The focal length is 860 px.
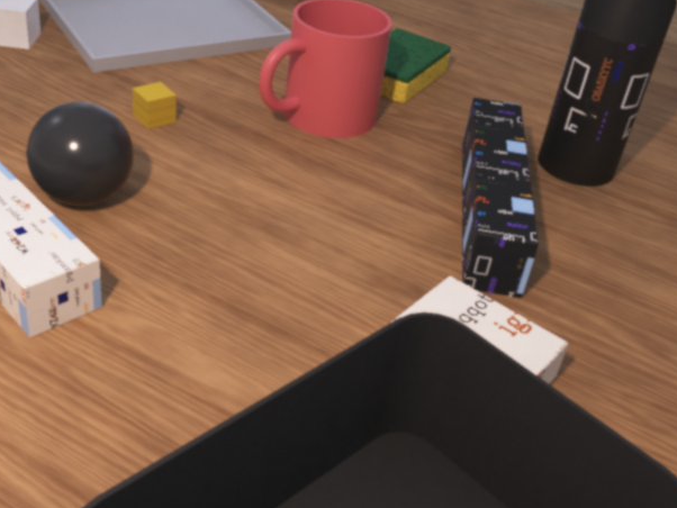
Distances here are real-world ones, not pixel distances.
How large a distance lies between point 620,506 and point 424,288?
0.206 metres

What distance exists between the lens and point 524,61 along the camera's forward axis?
833mm

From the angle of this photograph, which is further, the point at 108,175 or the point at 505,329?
the point at 108,175

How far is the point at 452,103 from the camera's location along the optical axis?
743mm

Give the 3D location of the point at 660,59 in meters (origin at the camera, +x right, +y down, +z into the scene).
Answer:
(0.325, -0.197, 0.877)

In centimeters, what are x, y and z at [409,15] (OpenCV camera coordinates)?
(7.4, -24.8, 89.3)

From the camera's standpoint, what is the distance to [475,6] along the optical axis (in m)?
0.936

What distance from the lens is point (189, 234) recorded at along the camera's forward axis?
1.810 feet

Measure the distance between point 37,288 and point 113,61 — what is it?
1.063 ft

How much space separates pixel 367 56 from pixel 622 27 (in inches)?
7.00

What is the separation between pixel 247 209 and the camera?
58.1 centimetres

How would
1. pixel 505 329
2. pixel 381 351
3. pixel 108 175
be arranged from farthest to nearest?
pixel 108 175, pixel 505 329, pixel 381 351

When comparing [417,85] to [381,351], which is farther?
[417,85]

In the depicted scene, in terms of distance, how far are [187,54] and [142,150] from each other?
158 millimetres

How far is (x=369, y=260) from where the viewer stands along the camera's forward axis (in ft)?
1.816

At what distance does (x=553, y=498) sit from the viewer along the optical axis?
0.385 meters

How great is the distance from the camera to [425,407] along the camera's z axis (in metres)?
0.425
